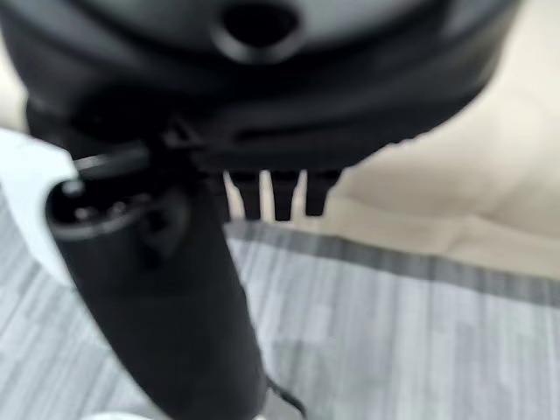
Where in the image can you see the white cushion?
(25, 193)

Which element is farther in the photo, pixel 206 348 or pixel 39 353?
pixel 39 353

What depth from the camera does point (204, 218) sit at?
7.6cm

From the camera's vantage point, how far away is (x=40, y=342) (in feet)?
2.375

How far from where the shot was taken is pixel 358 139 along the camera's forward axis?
0.061 meters

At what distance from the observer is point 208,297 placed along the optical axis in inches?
3.21

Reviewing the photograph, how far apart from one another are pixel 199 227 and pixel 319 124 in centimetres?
4.2

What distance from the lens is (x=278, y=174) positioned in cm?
11.4

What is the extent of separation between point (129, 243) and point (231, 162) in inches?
1.24

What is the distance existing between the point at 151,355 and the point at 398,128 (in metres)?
0.093

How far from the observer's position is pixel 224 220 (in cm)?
12.8

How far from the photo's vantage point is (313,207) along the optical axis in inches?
5.63

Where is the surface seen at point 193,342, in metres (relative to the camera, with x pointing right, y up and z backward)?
(-0.027, -0.039, -0.084)

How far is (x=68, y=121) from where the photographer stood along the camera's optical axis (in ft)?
0.187

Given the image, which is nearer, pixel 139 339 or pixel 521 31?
pixel 139 339

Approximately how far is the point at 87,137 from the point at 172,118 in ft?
0.073

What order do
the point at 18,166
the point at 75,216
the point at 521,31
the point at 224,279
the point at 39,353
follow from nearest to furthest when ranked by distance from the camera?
1. the point at 75,216
2. the point at 224,279
3. the point at 521,31
4. the point at 18,166
5. the point at 39,353

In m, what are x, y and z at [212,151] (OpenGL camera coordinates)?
(-0.016, 0.016, -0.064)
